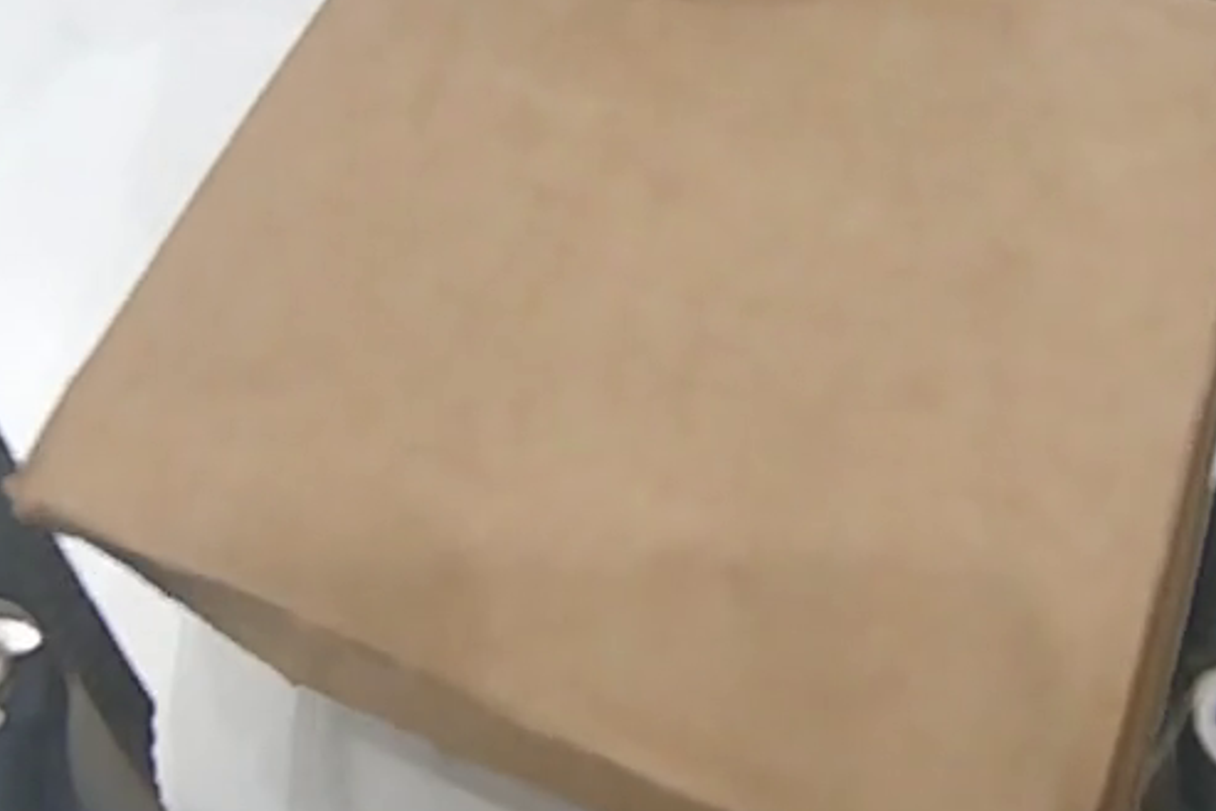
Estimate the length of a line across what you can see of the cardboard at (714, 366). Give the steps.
Physical size ≈ 8.2 cm
Edge pixels: (174, 232), (1203, 488)
Size in pixels = √((1203 - 174)² + (488 - 232)²) = 1060 px
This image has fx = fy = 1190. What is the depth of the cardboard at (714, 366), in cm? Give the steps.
Depth = focal length · physical size / size in pixels = 1190 · 8.2 / 1060 = 9.2 cm
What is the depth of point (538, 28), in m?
0.10
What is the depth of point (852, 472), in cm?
8.5
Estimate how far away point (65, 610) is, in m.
0.10
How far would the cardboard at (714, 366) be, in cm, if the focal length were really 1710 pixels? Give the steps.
Depth = focal length · physical size / size in pixels = 1710 · 8.2 / 1060 = 13.2 cm
